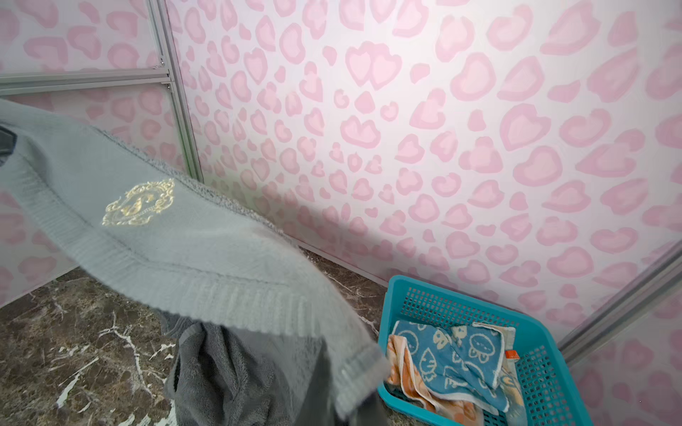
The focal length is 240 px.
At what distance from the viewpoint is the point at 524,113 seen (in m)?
0.416

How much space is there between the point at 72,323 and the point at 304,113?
0.670 m

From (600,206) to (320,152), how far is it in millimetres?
571

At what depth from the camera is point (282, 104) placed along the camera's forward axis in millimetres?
619

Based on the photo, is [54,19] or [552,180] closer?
[552,180]

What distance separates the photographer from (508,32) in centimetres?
38.2

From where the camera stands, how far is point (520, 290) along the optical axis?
55.8cm

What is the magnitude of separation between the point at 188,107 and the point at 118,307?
56.4 cm

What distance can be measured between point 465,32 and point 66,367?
92.0cm

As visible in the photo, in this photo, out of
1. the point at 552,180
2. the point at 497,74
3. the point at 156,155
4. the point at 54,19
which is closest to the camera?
the point at 497,74

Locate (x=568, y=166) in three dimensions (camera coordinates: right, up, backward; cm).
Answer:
(40.3, 7.6, -42.0)

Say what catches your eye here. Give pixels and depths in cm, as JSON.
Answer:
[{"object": "teal basket", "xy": [546, 368], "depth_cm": 47.7}, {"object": "blue towel", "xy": [454, 354], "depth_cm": 51.3}, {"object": "orange towel", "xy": [409, 372], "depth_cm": 43.6}]

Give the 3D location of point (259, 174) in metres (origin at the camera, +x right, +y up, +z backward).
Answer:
(-0.253, 0.114, -0.763)

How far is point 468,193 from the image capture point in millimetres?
514

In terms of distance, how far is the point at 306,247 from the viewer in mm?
774

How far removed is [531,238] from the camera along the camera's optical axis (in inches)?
19.57

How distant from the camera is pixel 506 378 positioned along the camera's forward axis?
47.8 cm

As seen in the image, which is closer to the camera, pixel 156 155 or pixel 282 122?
pixel 282 122
